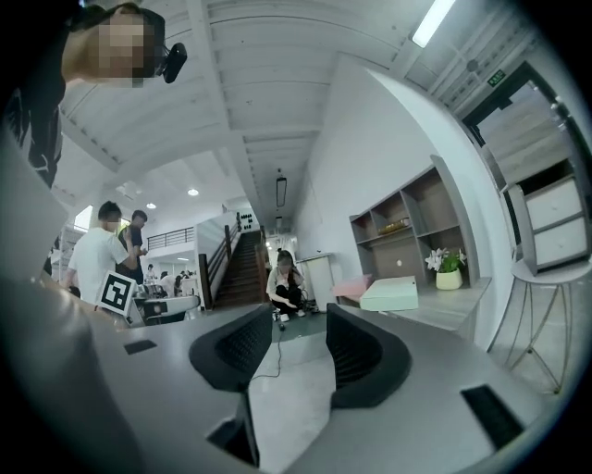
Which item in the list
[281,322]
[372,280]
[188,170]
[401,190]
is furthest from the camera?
[188,170]

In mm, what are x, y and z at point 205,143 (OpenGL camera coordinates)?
(-1206, 1262, -1461)

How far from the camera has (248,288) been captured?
343.6cm

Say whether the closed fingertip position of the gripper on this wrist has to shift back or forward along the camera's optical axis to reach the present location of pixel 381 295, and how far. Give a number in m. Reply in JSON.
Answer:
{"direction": "forward", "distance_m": 0.416}

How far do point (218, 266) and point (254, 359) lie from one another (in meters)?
4.363

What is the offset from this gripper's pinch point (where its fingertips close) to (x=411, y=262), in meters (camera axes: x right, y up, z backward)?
(0.786, -0.116, -0.678)

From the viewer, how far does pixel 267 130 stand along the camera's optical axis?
153.6cm

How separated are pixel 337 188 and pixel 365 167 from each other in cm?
60.6

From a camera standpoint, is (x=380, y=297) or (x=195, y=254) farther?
(x=195, y=254)

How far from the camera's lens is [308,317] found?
164.2 cm

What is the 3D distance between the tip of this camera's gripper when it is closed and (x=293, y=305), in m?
1.726

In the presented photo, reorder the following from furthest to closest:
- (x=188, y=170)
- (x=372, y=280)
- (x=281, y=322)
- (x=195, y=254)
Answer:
(x=195, y=254) > (x=188, y=170) > (x=281, y=322) > (x=372, y=280)

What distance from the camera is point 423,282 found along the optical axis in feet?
2.039

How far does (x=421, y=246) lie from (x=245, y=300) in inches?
132.94

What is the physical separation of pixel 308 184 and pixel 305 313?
2.366m

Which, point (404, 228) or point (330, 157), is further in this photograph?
point (330, 157)

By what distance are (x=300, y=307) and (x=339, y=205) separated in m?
1.431

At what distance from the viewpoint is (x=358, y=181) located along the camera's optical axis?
122.5cm

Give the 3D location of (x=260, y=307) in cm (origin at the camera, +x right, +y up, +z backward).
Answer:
(-2.8, -5.5, -10.1)

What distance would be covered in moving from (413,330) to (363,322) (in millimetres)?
29

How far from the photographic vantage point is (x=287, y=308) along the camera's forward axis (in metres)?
1.755

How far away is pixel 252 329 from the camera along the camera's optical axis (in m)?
0.087

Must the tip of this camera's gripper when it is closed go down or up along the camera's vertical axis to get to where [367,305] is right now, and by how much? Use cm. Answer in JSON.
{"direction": "down", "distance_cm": 24.3}

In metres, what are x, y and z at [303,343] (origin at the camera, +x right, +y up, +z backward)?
(0.071, -1.001, -1.129)

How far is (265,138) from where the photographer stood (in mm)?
1869

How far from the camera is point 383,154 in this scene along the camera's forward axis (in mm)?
840

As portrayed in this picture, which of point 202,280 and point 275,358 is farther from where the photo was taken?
point 202,280
